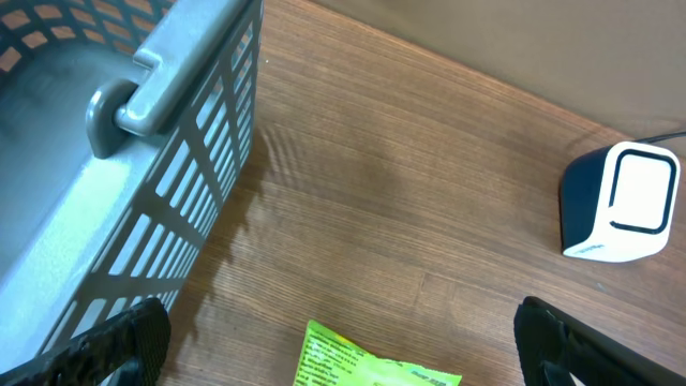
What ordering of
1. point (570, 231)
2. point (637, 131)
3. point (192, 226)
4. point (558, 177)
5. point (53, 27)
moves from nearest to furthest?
point (192, 226)
point (53, 27)
point (570, 231)
point (558, 177)
point (637, 131)

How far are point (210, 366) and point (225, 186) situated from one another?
16.9cm

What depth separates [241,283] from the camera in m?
0.344

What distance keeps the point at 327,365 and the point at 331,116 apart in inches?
10.49

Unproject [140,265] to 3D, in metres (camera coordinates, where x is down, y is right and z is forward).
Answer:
(0.035, -0.100, 0.169)

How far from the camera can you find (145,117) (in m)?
0.117

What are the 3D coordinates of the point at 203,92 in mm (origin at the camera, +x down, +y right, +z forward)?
(-44, -62, 151)

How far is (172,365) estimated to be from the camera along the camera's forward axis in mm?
314

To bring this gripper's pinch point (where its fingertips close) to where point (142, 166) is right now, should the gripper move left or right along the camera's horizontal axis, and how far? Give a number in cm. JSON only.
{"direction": "left", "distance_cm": 7.2}

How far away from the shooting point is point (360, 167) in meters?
0.402

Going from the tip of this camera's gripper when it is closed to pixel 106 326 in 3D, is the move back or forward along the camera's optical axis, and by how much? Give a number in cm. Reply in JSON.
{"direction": "back", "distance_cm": 2.0}

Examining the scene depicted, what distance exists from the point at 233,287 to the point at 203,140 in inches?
8.11

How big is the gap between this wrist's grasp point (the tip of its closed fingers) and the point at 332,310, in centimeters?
27.0

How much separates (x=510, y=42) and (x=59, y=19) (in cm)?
48.0

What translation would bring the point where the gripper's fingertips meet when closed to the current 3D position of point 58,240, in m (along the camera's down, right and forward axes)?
(-0.018, -0.093, 0.018)

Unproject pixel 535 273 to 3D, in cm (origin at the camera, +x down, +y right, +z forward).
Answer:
(9.2, 22.0, 39.9)

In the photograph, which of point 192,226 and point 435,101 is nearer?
point 192,226

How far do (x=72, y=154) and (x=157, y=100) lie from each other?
292 millimetres

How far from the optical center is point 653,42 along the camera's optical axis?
35.7cm

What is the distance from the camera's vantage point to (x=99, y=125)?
4.40 inches

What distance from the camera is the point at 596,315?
0.397 m

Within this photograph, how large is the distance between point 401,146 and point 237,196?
0.198m

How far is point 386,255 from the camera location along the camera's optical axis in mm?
377

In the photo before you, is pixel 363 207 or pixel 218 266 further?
pixel 363 207

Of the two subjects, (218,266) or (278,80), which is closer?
(218,266)

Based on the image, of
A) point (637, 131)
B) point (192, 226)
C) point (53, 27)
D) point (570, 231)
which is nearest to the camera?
point (192, 226)

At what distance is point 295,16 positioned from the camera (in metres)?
0.447
